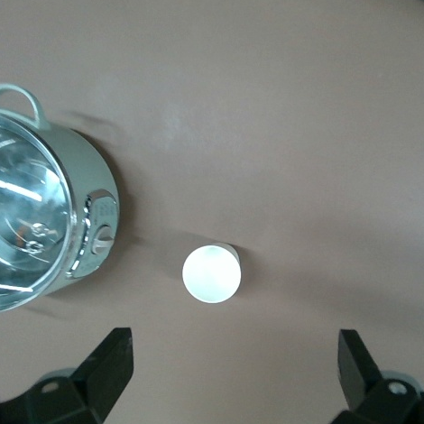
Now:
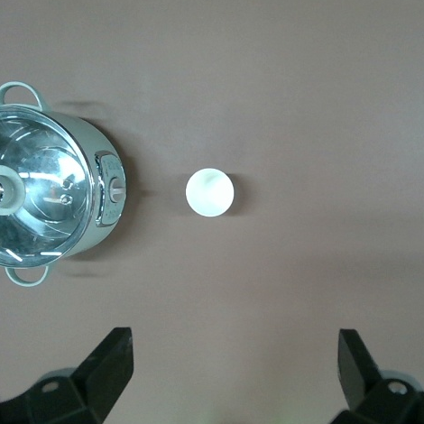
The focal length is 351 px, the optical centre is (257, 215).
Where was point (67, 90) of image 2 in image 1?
[80, 99]
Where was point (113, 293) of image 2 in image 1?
[68, 341]
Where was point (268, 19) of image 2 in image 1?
[334, 86]
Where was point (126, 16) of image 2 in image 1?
[173, 36]
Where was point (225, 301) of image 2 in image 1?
[193, 386]
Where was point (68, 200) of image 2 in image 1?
[42, 232]
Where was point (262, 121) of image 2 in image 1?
[295, 199]
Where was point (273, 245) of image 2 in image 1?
[267, 340]
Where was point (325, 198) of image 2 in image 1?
[340, 305]
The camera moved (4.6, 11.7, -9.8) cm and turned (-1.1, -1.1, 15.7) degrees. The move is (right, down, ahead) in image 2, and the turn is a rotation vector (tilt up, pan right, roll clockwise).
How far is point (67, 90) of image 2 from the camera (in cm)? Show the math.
Same point in image 1: (80, 99)
Lens distortion: small
Corrected for the turn = (80, 99) rotated by (1.1, 1.1, -15.7) degrees = (62, 144)
Disparity in y = 144 − 90 = 54 px
Pixels from centre = 144 − 215 = -71 px
Depth = (focal length × move down − pixels from centre × move ahead) ÷ disparity = (351 × 11.7 − (-71) × (-9.8)) ÷ 54 = (4106.7 − 695.8) ÷ 54 = 3410.9 ÷ 54 = 63.2 cm
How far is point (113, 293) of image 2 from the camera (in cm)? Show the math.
Same point in image 1: (68, 341)
Lens distortion: small
Corrected for the turn = (68, 341) rotated by (1.1, 1.1, -15.7) degrees = (117, 377)
Disparity in y = 377 − 293 = 84 px
Pixels from centre = 377 − 215 = 162 px
Depth = (focal length × move down − pixels from centre × move ahead) ÷ disparity = (351 × 11.7 − 162 × (-9.8)) ÷ 84 = (4106.7 − (-1587.6)) ÷ 84 = 5694.3 ÷ 84 = 67.8 cm
